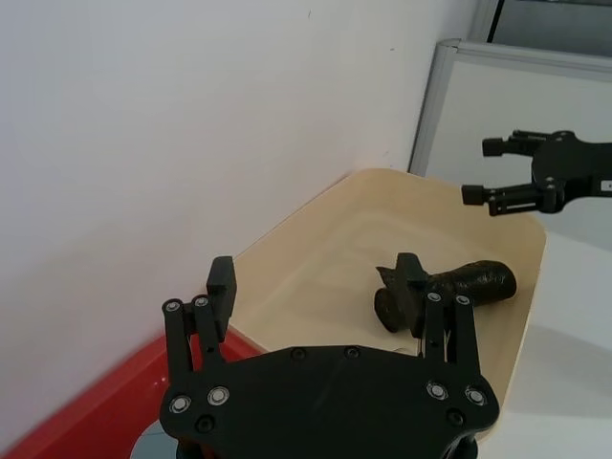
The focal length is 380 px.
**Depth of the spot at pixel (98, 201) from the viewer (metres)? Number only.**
0.212

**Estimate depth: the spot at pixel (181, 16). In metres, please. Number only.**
0.212

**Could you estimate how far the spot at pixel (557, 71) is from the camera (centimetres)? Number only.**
55.8

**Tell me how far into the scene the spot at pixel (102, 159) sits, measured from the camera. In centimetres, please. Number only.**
20.4

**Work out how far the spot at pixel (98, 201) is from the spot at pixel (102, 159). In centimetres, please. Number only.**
2.5

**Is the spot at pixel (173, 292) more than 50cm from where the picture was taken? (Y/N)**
N

